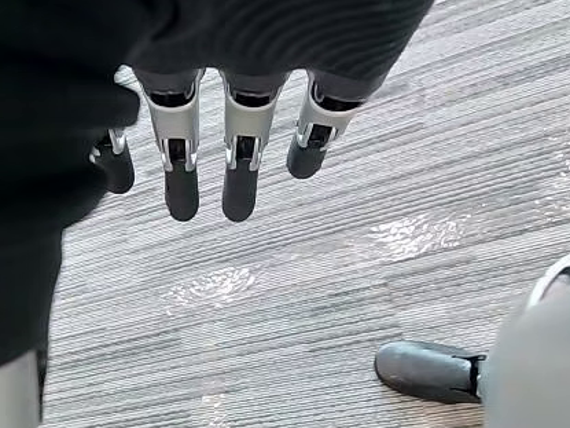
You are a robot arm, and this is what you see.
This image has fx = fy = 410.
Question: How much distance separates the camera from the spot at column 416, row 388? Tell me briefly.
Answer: 52.9 cm from the camera.

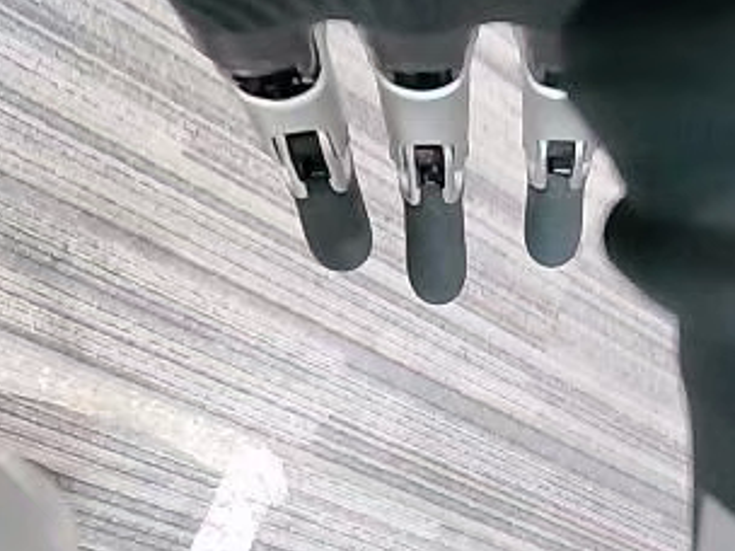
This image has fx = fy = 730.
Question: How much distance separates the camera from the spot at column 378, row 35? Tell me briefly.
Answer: 11.2 cm from the camera.

